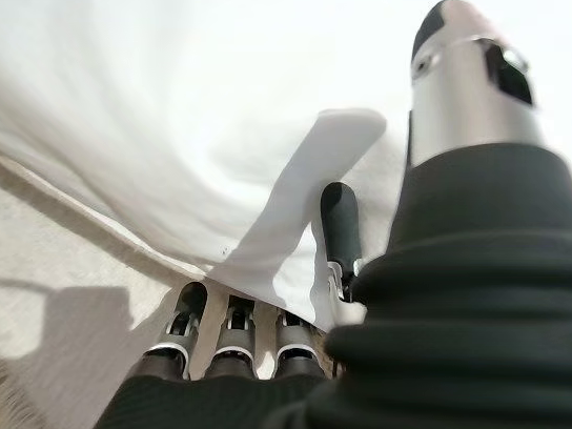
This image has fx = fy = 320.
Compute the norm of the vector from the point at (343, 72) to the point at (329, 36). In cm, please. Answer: About 1.5cm.
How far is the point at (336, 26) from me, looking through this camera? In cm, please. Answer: About 13.1cm.
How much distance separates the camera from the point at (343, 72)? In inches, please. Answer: About 5.2in.
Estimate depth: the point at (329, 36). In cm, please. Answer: About 13.1cm.
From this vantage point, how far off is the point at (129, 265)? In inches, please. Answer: About 6.3in.
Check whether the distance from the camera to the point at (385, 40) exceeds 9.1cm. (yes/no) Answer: Yes.
